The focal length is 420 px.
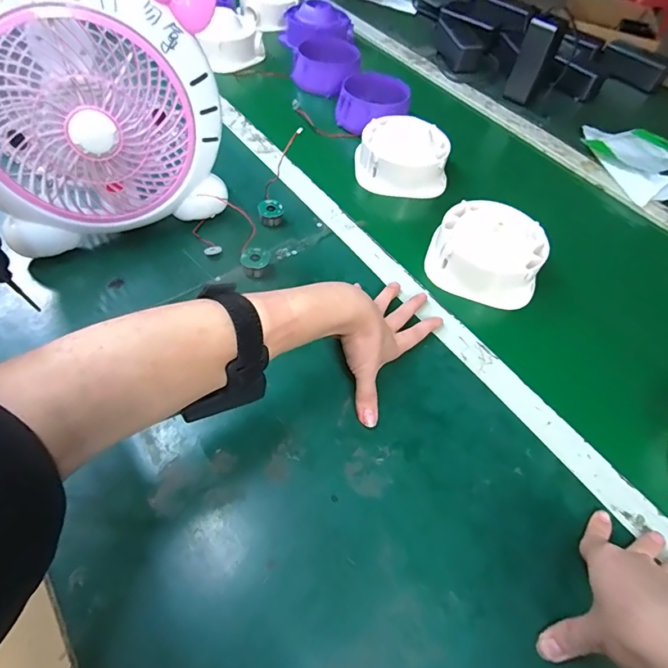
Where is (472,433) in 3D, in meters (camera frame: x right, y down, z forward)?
(0.132, 0.095, 0.401)

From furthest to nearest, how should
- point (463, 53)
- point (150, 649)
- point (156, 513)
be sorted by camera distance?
point (463, 53) > point (156, 513) > point (150, 649)

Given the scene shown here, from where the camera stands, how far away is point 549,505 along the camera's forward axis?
0.364 m

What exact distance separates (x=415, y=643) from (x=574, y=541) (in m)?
0.156

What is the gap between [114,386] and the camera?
0.749ft

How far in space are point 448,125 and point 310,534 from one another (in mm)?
842

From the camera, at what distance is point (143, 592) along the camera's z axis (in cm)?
31.0

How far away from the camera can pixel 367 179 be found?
621mm

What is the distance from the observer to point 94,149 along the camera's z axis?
39.5 centimetres

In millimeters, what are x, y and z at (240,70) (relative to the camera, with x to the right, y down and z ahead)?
(-174, -491, 785)

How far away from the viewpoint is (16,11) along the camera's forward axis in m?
0.331

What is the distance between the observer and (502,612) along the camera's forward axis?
319mm

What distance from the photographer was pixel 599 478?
1.267ft

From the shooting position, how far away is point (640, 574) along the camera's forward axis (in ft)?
0.882

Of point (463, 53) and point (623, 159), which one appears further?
point (463, 53)

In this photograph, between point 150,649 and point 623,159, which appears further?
point 623,159

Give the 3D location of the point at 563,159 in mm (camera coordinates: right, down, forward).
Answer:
(381, -290, 699)

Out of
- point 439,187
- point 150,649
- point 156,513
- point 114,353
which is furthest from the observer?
point 439,187

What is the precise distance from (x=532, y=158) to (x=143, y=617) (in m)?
0.934

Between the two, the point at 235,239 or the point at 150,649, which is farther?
the point at 235,239

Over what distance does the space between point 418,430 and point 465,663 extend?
6.80 inches

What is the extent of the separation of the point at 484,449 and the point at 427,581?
12.7 cm

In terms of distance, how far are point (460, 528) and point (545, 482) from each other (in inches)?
3.66
